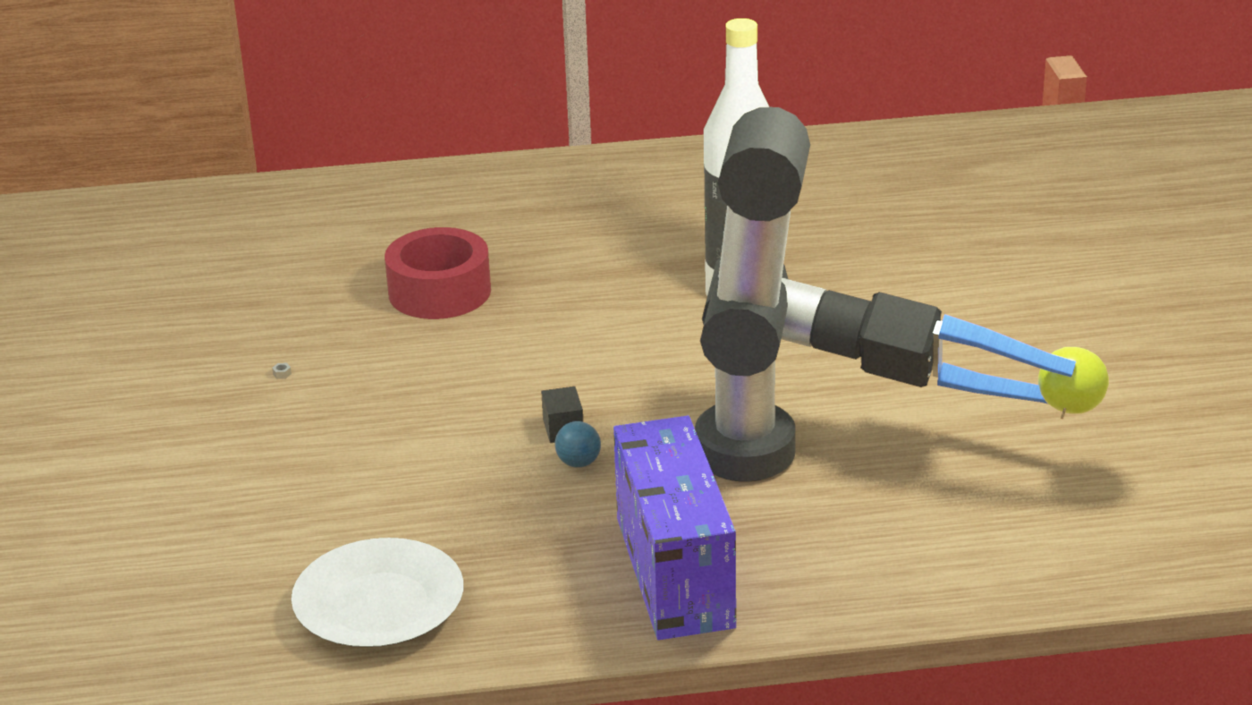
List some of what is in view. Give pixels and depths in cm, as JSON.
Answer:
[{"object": "nut", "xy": [282, 370], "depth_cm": 220.3}, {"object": "ball", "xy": [578, 444], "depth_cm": 203.7}]

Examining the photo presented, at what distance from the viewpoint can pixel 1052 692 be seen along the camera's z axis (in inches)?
113.68

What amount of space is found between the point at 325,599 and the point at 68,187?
2267mm

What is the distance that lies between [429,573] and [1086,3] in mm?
3147

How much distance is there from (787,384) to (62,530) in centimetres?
69.8

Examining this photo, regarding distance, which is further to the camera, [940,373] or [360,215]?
[360,215]

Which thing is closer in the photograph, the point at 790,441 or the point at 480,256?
the point at 790,441

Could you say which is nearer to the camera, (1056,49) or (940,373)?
(940,373)

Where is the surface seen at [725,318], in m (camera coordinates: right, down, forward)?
(0.087, -0.029, 1.951)

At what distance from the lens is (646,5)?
4.760 metres

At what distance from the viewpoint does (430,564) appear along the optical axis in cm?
192.8

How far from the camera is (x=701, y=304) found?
2.301 metres

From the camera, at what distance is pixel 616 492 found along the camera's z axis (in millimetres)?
1977

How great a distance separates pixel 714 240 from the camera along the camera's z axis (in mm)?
2261

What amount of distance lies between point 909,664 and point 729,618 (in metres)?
0.154

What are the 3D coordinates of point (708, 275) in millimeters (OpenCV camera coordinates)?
(85, -80, 2295)

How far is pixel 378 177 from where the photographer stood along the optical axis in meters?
2.558

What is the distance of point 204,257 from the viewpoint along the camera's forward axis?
7.925 ft
